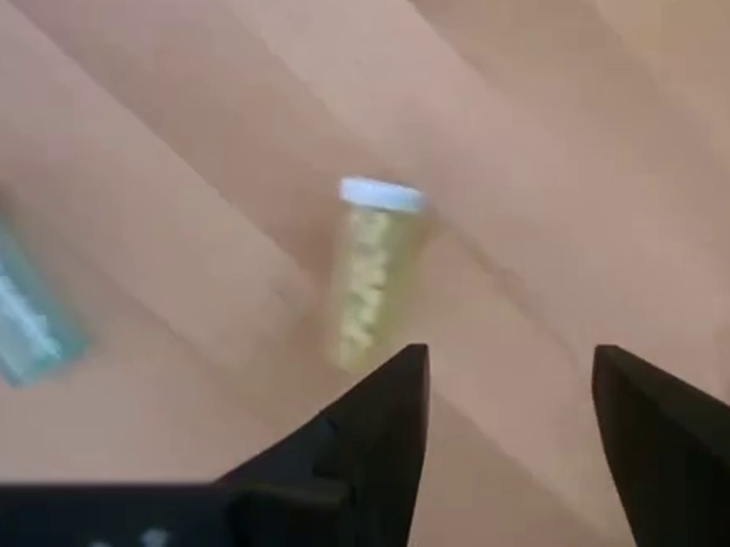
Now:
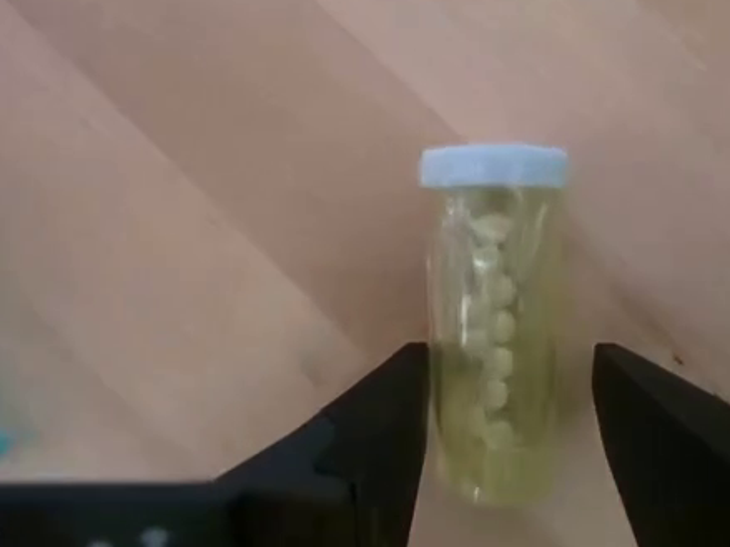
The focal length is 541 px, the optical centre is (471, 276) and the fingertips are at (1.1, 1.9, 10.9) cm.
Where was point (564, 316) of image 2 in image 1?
[417, 266]
